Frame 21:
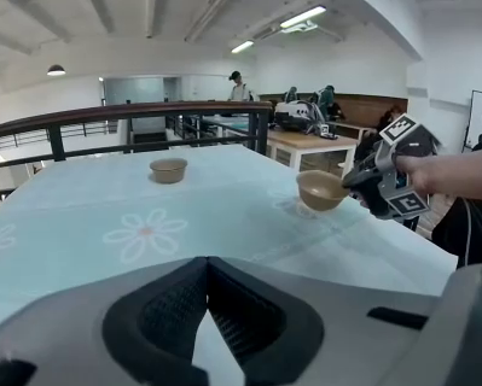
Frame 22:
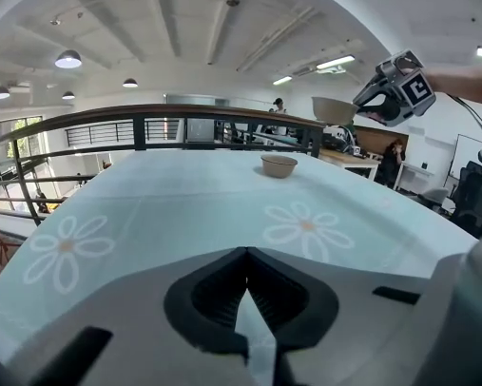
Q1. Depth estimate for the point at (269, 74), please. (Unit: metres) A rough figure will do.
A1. 4.9 m or so.

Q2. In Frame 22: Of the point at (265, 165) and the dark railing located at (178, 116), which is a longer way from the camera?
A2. That's the dark railing located at (178, 116).

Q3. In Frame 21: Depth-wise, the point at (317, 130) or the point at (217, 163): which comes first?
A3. I'd say the point at (217, 163).

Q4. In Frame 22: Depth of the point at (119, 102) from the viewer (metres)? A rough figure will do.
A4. 4.0 m.

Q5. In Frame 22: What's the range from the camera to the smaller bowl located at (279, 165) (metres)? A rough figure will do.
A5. Maybe 0.4 m.

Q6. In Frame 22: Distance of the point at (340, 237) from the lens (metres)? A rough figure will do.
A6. The depth is 0.2 m.

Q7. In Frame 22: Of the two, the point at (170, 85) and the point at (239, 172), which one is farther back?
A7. That's the point at (170, 85).

